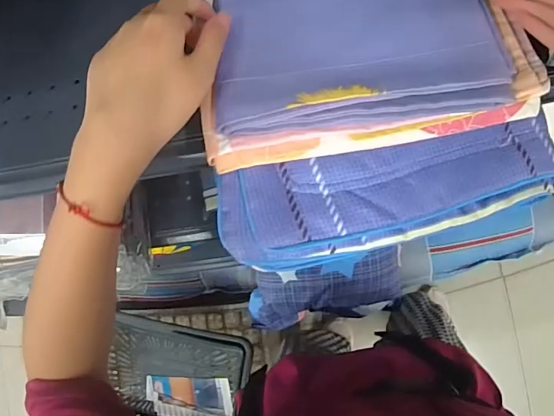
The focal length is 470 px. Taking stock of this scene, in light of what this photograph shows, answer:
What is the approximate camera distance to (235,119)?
295 mm

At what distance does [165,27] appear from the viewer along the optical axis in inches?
10.22

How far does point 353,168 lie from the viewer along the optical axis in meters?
0.302

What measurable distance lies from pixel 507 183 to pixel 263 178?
16.1 centimetres

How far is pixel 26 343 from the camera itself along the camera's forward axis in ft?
1.008

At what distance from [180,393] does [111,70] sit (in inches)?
38.62

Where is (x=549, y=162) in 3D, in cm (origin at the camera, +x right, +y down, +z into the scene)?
(18.2, -2.3, 27.6)

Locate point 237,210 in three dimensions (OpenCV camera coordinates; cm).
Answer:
(-2.6, 0.2, 30.3)

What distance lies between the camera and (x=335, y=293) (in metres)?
0.843

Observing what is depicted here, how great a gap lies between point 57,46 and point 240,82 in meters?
0.212

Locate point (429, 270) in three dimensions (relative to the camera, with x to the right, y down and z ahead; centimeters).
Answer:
(36.5, 16.1, 109.1)

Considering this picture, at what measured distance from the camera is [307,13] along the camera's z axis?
31.7 cm

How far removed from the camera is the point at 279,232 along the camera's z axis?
0.294 m

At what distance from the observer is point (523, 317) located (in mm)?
1351

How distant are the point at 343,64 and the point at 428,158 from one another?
0.086m

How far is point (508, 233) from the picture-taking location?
1063mm
